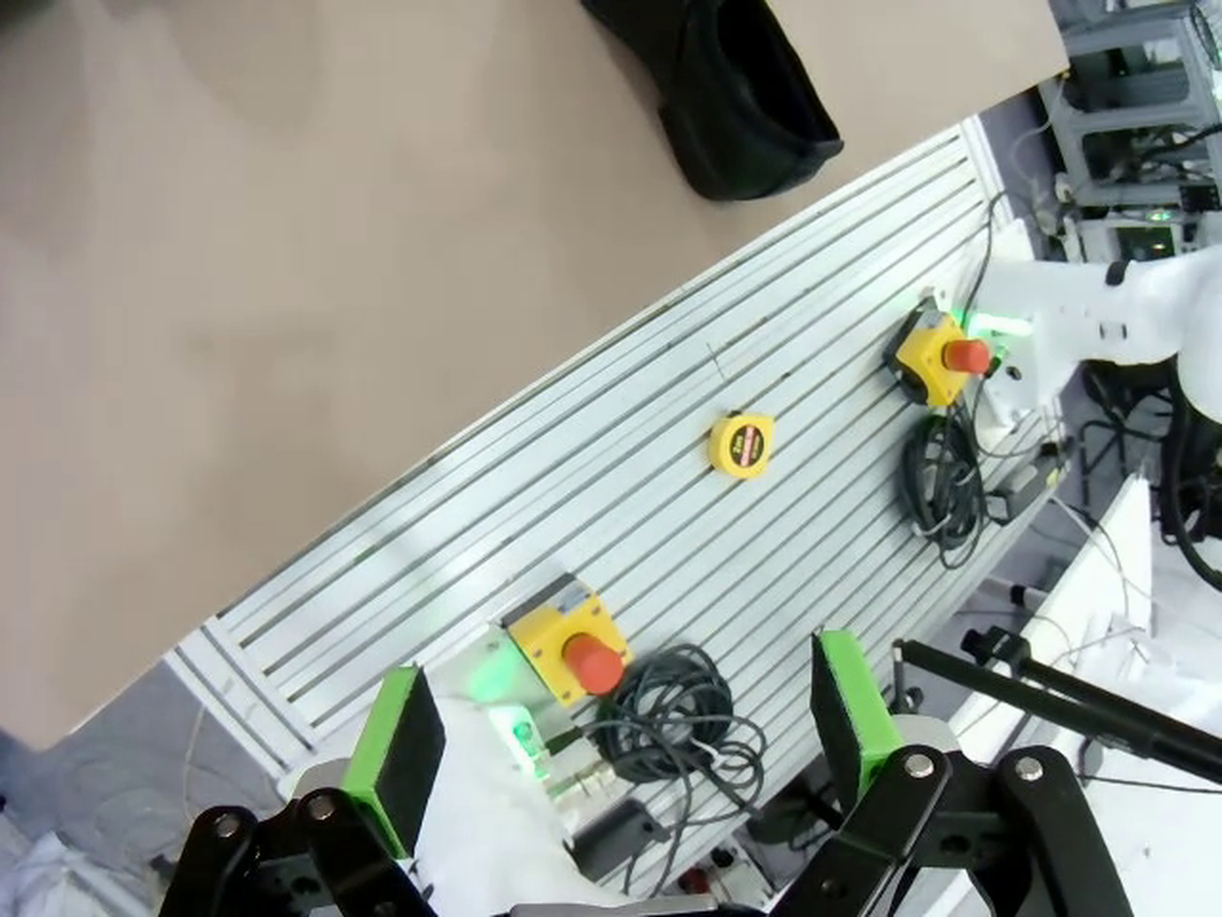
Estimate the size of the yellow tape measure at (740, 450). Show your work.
Physical size ≈ 5.9 cm
Edges: (740, 413), (740, 478)
Size in the image = 478 - 413 = 65 px
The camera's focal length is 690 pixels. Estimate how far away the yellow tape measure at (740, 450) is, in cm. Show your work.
Depth = focal length × physical size / size in the image = 690 × 5.9 / 65 = 62.6 cm
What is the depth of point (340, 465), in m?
0.358
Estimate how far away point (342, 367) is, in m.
0.349
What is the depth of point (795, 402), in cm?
66.9
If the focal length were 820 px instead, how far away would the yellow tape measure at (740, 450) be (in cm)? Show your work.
Depth = focal length × physical size / size in the image = 820 × 5.9 / 65 = 74.4 cm
